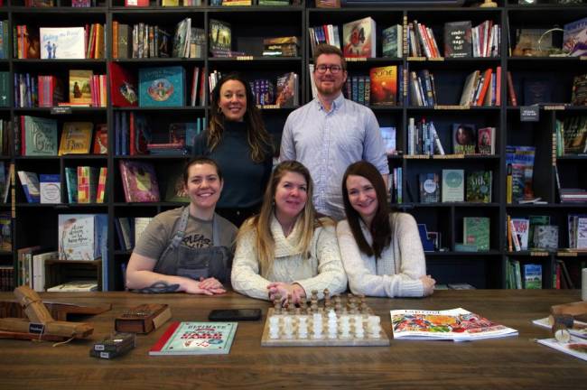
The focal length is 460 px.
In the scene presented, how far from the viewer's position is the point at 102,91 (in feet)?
10.8

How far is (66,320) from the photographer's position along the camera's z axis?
1343 mm

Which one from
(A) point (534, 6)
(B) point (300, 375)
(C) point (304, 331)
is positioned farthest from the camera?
(A) point (534, 6)

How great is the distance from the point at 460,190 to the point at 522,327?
2.22 metres

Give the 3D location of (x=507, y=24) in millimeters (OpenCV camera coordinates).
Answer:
(1489, -1182, 3168)

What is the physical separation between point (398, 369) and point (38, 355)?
2.73 feet

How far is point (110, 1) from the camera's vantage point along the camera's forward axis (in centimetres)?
321

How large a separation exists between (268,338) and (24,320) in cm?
66

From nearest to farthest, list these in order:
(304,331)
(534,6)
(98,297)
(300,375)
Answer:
(300,375)
(304,331)
(98,297)
(534,6)

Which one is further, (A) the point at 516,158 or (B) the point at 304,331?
(A) the point at 516,158

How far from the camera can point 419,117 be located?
3.43m

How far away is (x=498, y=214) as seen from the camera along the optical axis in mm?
3229

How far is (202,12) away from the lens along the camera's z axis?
10.5ft

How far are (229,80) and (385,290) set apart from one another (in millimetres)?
1397

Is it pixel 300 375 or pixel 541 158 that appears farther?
pixel 541 158

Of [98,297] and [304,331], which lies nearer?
[304,331]

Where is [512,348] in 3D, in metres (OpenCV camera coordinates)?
(0.53, 0.37, 1.10)

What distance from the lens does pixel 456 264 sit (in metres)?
3.54

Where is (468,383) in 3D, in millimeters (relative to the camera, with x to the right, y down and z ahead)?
(348, 375, 910)

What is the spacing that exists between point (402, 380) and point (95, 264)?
2836mm

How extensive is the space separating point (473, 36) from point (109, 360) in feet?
10.3

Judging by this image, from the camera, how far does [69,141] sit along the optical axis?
11.3 feet

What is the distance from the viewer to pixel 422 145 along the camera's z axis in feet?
10.7
